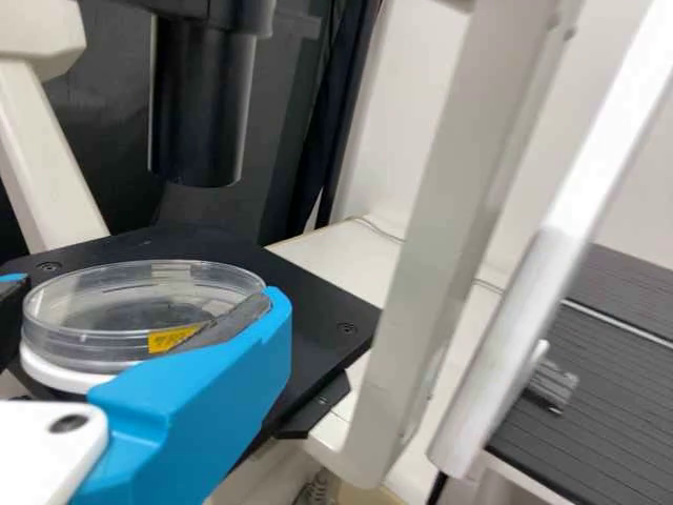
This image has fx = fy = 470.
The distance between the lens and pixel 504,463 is 0.245 m.
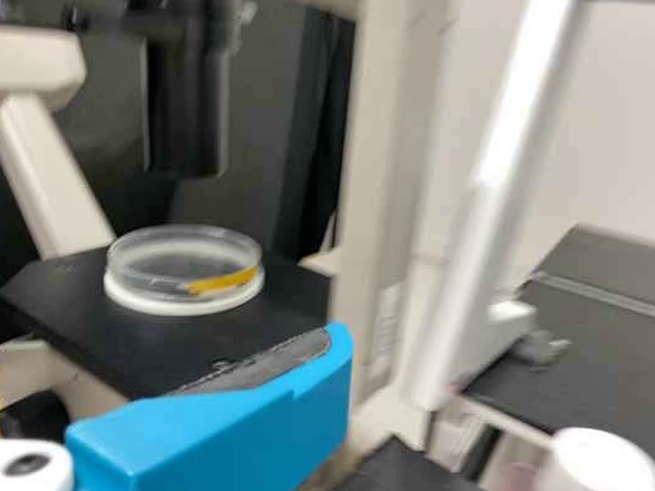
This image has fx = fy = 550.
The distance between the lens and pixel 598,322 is 0.449 m.
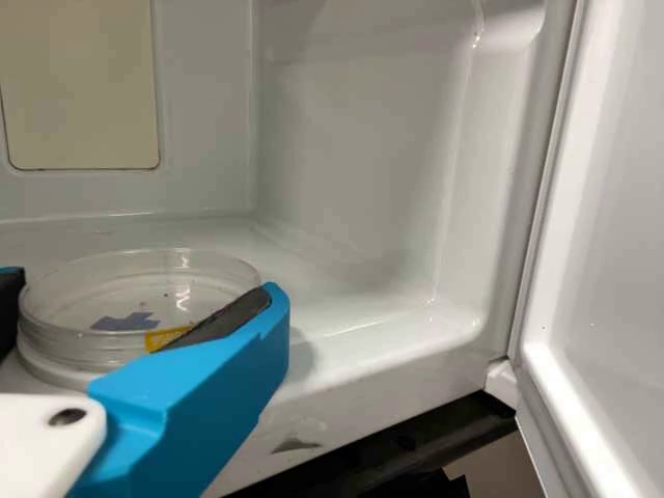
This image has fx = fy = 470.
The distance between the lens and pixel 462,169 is 0.225 m.
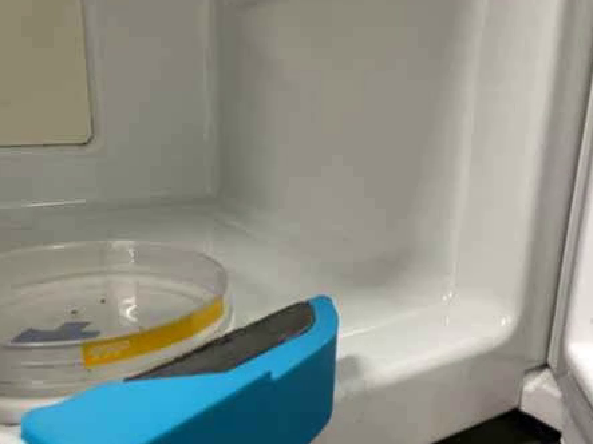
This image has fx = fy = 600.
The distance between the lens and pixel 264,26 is 0.364 m.
